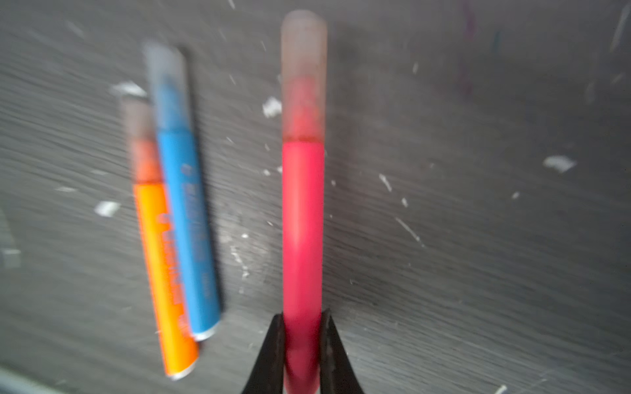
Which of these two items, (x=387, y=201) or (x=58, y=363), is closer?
(x=387, y=201)

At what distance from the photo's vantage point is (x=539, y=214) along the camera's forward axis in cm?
10.6

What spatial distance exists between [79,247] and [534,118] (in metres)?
0.244

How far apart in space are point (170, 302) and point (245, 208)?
5.8 centimetres

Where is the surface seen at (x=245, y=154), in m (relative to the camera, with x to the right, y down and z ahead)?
(-0.029, -0.021, 0.113)

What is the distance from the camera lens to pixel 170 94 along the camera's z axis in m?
0.101

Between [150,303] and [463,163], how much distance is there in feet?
0.598

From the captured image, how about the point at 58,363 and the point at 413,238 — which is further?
the point at 58,363

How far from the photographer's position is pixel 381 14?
0.100 m

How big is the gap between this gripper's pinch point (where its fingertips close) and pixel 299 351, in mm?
15

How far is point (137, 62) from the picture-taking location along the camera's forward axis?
0.111 metres

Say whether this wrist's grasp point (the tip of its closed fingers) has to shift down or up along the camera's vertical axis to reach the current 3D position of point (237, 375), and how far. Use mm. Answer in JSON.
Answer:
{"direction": "down", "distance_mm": 47}

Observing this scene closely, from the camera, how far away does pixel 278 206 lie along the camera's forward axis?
115 millimetres

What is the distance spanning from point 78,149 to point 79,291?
0.078 meters

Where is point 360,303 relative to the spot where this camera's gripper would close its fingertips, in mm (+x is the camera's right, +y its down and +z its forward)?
(32, 2, 24)

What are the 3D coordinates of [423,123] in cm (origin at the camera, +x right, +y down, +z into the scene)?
(5.7, -3.4, 10.5)

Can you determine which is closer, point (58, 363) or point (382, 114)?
point (382, 114)

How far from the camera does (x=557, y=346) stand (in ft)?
0.374

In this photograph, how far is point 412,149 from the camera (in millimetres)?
107

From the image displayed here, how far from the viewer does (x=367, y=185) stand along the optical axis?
110 millimetres

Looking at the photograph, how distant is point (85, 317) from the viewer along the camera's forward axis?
0.132m

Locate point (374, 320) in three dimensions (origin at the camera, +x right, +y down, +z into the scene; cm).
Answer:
(3.9, 6.2, 11.9)

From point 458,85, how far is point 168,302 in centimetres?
17.2

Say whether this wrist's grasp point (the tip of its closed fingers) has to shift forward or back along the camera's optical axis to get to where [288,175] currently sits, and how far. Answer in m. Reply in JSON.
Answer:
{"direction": "back", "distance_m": 0.019}

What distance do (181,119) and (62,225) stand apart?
0.318 feet
